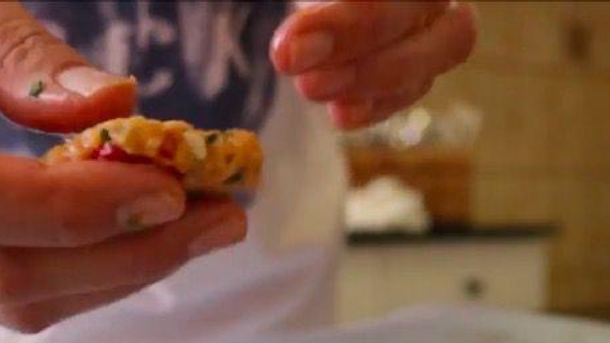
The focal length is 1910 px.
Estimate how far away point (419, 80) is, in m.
1.844
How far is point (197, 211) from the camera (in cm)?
157.0
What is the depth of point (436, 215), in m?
3.536
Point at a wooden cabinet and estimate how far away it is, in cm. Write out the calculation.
Location: (442, 275)
Opposite edges: (338, 281), (547, 267)
Apparent span = √((547 - 338)² + (281 - 267)²) = 209 px
Real span ≈ 36.0 cm
Distance from the camera = focal length · real span / apparent span = 1910 · 36.0 / 209 = 329.0 cm
